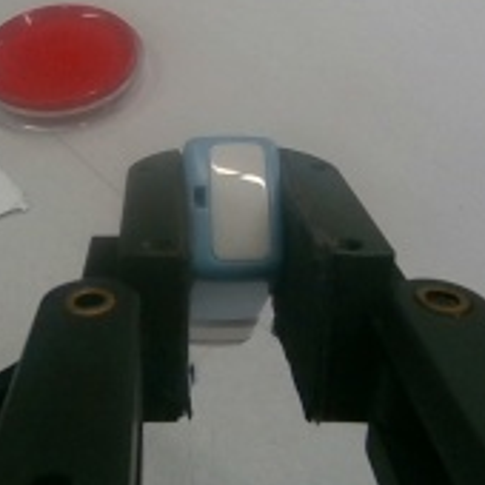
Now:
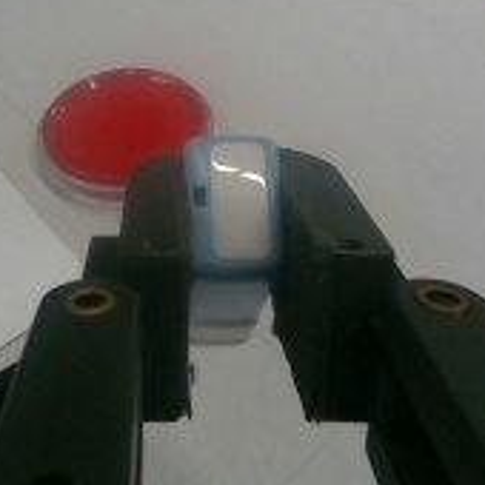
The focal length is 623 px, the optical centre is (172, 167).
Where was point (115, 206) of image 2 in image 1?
[48, 132]
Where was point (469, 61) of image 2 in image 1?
[394, 2]
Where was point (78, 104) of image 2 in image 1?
[14, 38]
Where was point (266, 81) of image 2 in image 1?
[200, 19]
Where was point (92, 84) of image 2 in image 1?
[28, 19]
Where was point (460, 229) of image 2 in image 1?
[370, 152]
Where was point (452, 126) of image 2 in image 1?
[371, 61]
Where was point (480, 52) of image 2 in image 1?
out of view
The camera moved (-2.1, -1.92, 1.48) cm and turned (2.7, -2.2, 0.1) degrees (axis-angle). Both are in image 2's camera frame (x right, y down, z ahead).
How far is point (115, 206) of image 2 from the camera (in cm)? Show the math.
In image 1: (48, 132)
Lens distortion: small
Without the rotation = (48, 132) rotated by (-2.7, 2.2, -0.1) degrees = (73, 162)
Shift in y = 162 − 206 = -44 px
Pixels from centre = 162 − 167 = -5 px
Depth = (focal length × move down − pixels from centre × move ahead) / shift = (623 × (-1.92) − (-5) × 1.48) / (-44) = (-1196.16 − (-7.4)) / (-44) = -1188.76 / (-44) = 27.0 cm
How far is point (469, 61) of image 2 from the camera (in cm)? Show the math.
In image 1: (394, 2)
Lens distortion: small
Without the rotation = (394, 2) rotated by (-2.7, 2.2, -0.1) degrees = (418, 31)
Shift in x = 418 − 469 = -51 px
Pixels from centre = 418 − 172 = 246 px
Depth = (focal length × move right − pixels from centre × move ahead) / shift = (623 × (-2.1) − 246 × 1.48) / (-51) = (-1308.3 − 364.08) / (-51) = -1672.38 / (-51) = 32.8 cm
